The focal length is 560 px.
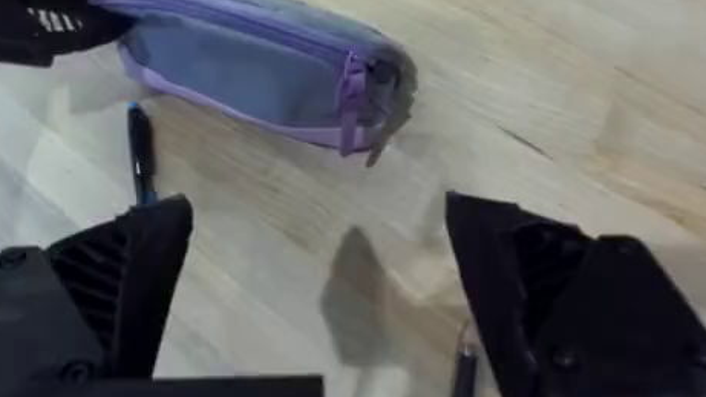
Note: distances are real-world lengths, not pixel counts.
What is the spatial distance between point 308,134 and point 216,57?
0.074 meters

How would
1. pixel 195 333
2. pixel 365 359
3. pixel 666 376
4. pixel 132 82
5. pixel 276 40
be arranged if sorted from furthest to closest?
pixel 132 82 → pixel 195 333 → pixel 365 359 → pixel 276 40 → pixel 666 376

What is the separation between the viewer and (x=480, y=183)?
35.7 cm

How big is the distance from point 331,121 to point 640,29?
19.4 centimetres

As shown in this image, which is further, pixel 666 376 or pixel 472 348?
pixel 472 348

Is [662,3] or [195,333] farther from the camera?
[195,333]

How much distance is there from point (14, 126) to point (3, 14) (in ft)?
0.607

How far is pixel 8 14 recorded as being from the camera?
30.5 centimetres

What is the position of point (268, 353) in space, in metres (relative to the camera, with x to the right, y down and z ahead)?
(-0.057, 0.103, 0.379)

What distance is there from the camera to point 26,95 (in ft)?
1.510

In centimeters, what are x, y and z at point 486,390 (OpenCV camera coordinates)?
(7.8, 11.2, 34.3)

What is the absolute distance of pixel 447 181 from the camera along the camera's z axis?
362mm

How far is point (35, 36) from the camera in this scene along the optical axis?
1.021 feet

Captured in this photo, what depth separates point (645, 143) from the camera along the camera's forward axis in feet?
1.103

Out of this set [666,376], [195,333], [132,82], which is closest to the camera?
[666,376]

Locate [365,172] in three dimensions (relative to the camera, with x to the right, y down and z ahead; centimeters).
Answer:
(0.8, -1.8, 37.6)

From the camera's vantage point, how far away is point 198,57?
340mm

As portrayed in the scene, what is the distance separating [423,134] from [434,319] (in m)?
0.118

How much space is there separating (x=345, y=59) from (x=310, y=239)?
13.6 cm

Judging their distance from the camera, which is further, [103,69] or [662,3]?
[103,69]

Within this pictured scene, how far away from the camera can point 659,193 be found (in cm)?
33.1

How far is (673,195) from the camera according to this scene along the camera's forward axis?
1.081ft

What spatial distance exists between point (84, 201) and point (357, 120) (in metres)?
0.243
